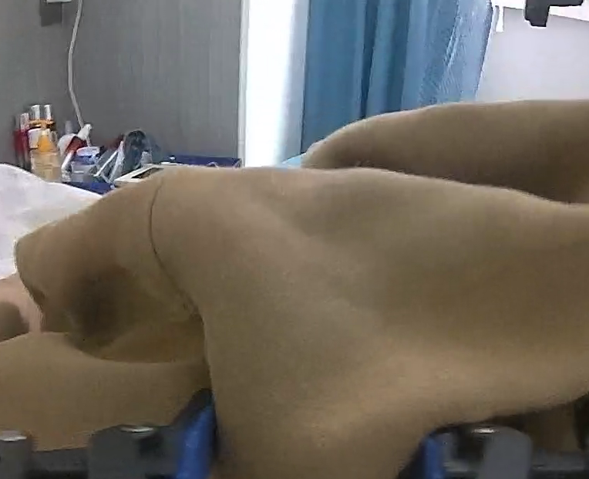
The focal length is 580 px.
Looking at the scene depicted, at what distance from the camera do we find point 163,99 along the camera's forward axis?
51.96 inches

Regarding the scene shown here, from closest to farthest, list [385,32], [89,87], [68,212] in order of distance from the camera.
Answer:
[68,212] → [89,87] → [385,32]

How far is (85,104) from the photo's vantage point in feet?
4.388

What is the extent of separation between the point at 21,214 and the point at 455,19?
3.602 feet

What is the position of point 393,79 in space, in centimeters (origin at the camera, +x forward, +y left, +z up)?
(202.8, -35.1, 57.8)

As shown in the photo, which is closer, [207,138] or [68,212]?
[68,212]

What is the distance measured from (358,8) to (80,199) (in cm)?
163.4

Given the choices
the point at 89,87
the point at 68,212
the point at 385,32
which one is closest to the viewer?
the point at 68,212

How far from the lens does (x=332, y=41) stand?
2026 millimetres

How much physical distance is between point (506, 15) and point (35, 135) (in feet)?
5.507

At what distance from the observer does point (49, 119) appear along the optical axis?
1232 mm

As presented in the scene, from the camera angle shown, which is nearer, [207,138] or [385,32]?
[207,138]

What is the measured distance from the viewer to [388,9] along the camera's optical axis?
195.1 centimetres

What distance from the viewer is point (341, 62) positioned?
2.046m

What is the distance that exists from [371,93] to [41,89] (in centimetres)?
120.6

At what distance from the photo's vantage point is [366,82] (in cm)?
206.2

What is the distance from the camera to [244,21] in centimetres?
124.5

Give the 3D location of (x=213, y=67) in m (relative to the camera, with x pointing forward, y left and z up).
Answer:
(1.286, 0.186, 0.392)

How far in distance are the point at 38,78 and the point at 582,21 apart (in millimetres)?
1882

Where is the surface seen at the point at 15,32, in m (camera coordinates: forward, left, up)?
(1.103, 0.602, 0.450)

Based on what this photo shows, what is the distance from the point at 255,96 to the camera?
1.380m

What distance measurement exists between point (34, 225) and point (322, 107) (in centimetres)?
163.3
